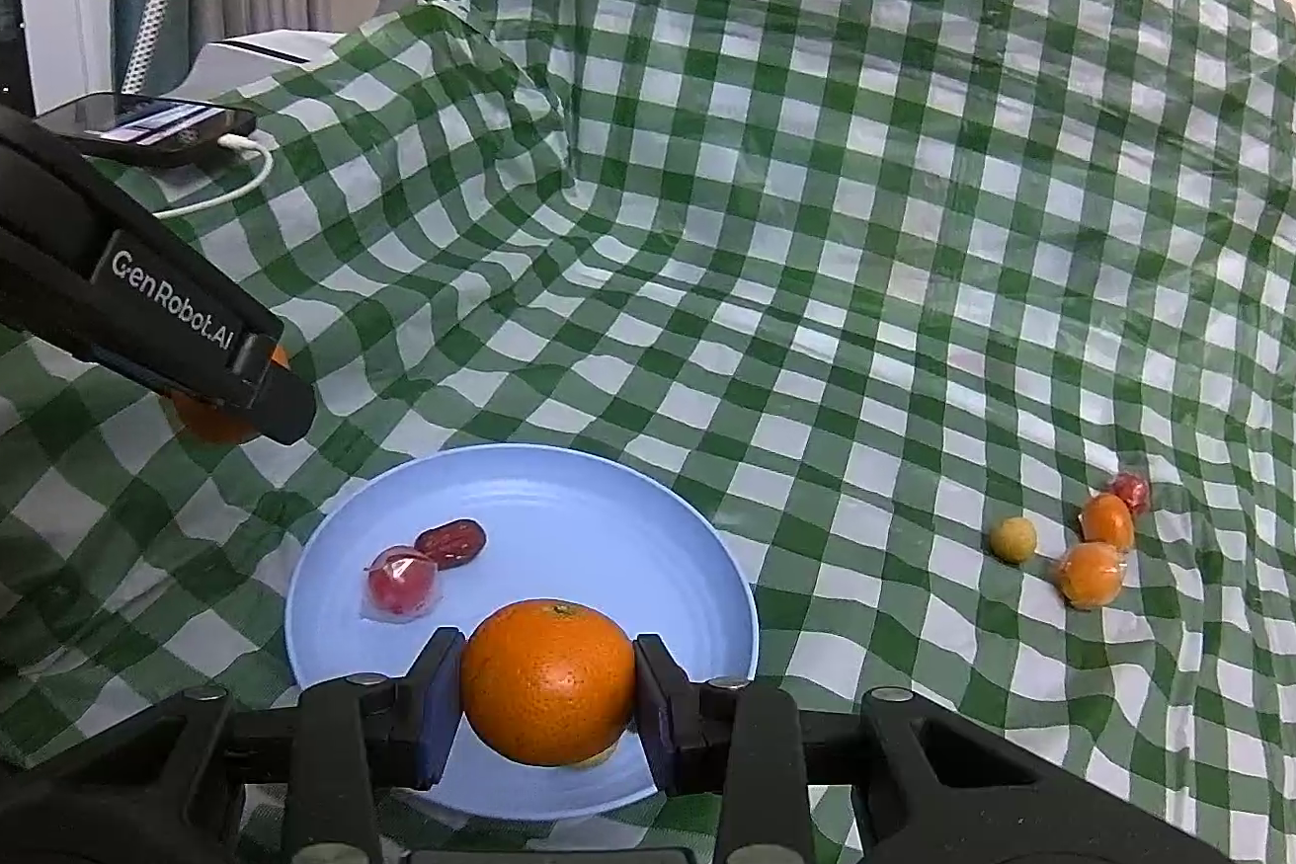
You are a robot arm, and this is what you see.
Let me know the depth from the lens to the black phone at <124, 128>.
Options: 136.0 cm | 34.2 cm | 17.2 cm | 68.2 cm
34.2 cm
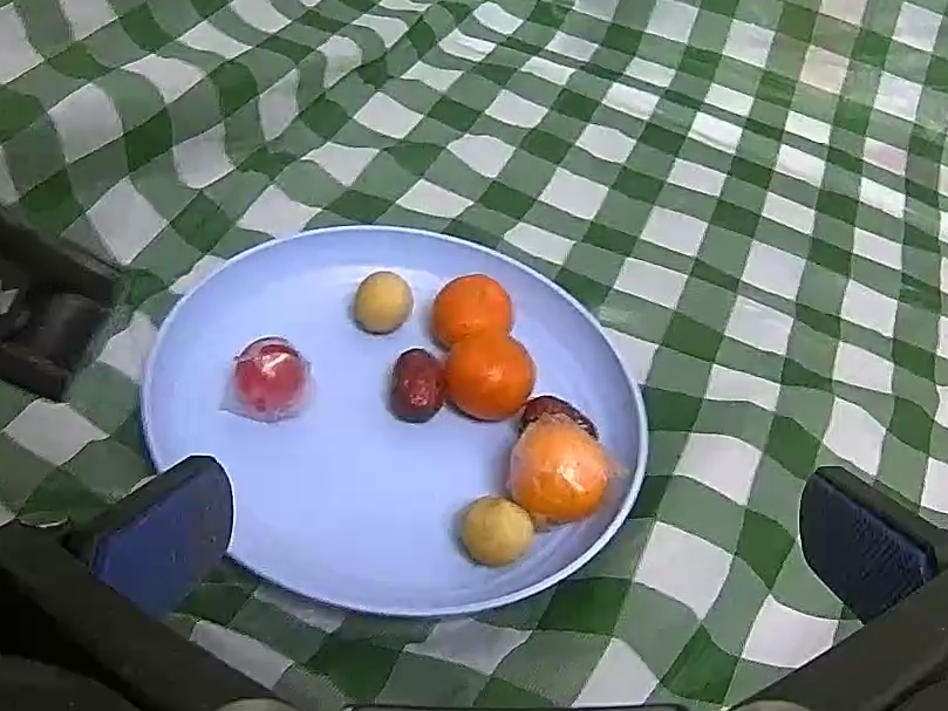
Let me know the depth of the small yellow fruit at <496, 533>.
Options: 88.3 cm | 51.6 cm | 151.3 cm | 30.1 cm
30.1 cm
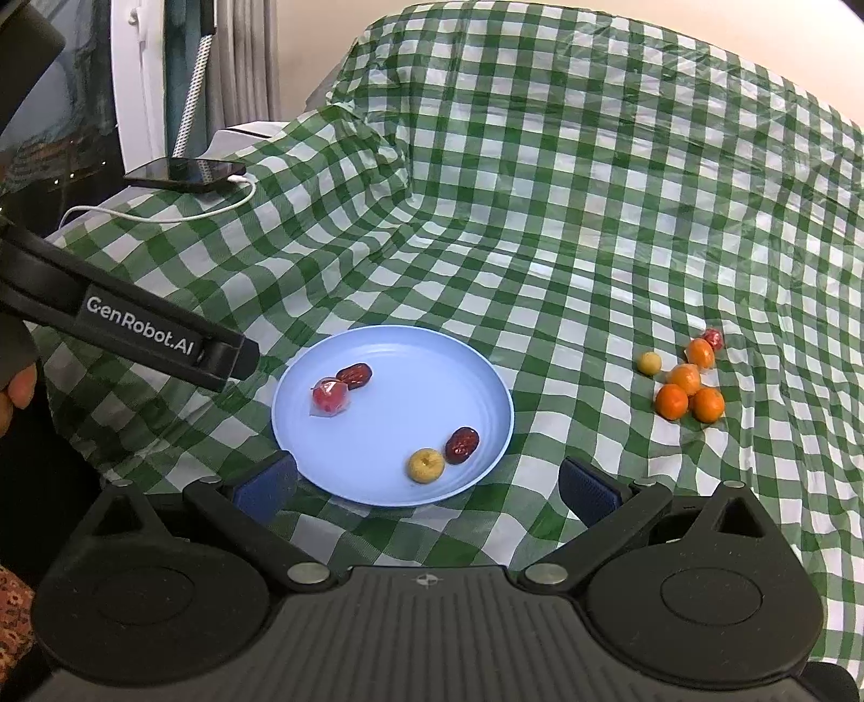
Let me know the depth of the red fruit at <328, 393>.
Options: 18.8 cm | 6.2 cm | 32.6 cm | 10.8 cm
32.6 cm
